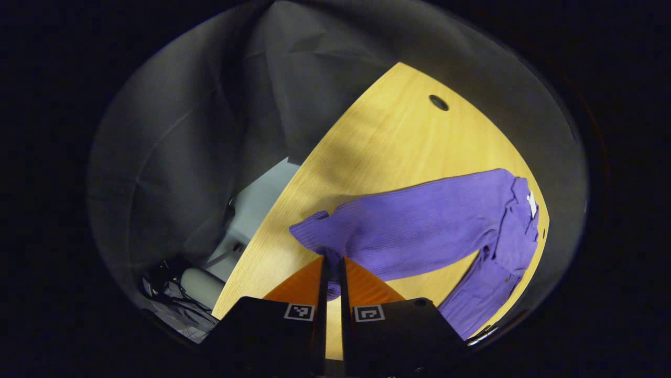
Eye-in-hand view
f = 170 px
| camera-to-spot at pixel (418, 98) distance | 11 inches |
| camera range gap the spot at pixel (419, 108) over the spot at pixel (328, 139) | 2 inches |
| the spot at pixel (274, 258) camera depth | 6 inches |
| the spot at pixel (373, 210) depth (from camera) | 7 inches |
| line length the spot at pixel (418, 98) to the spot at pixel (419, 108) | 2 inches |
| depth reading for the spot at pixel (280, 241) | 7 inches |
